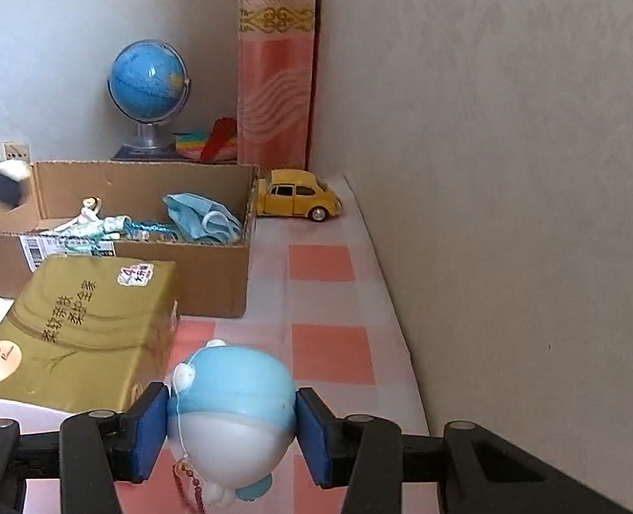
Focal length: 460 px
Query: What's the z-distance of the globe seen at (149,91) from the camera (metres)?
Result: 1.02 m.
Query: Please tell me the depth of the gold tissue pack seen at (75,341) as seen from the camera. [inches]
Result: 8 in.
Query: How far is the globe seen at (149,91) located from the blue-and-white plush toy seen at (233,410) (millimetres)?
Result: 1073 mm.
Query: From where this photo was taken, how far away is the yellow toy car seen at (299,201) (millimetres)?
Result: 470 mm.
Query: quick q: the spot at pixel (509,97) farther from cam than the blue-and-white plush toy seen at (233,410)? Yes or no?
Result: Yes.
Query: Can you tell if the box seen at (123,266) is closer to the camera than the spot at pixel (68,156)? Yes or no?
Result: Yes.
